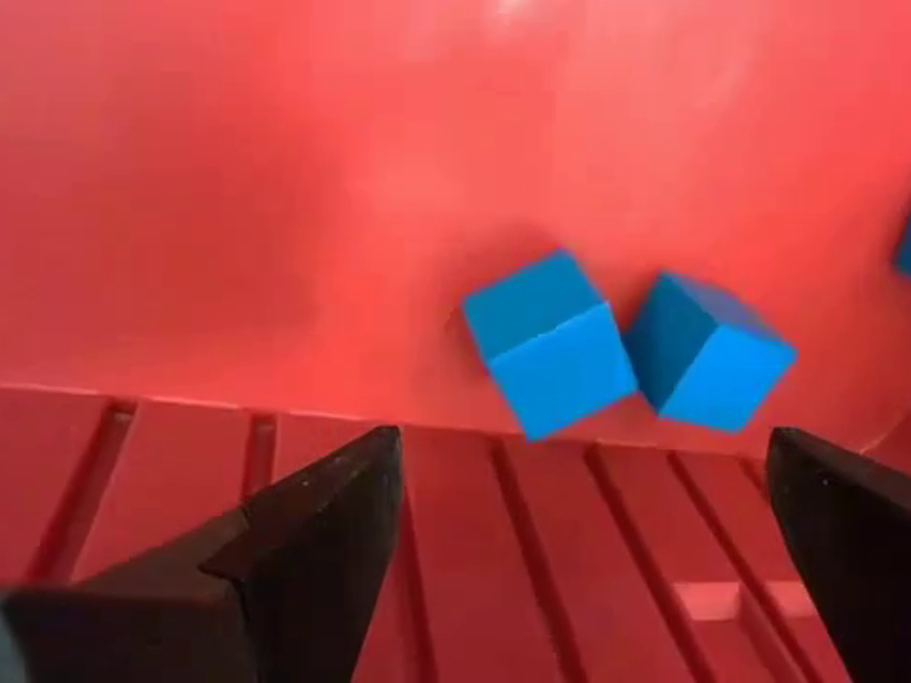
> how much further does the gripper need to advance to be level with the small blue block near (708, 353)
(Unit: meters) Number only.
0.049
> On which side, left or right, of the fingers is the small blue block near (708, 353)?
right
